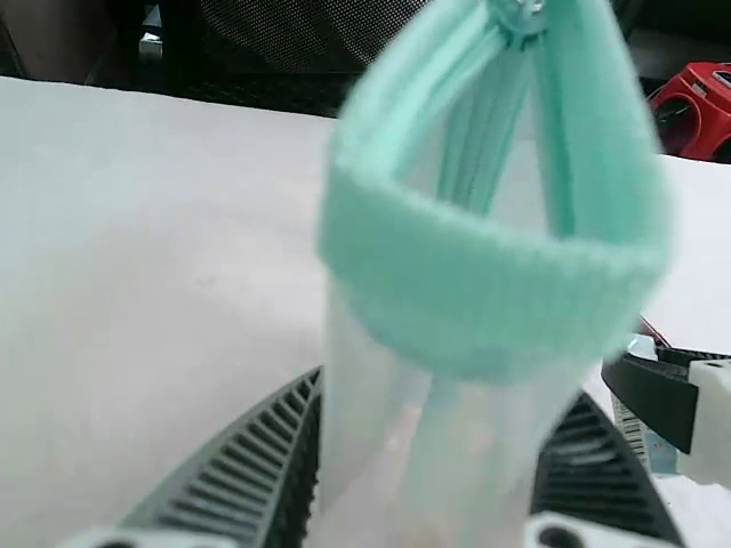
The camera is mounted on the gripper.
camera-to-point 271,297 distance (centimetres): 28.4
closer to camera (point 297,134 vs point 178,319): point 178,319
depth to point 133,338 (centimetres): 25.9
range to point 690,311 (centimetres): 32.1
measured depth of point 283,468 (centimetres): 9.3
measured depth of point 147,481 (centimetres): 21.7
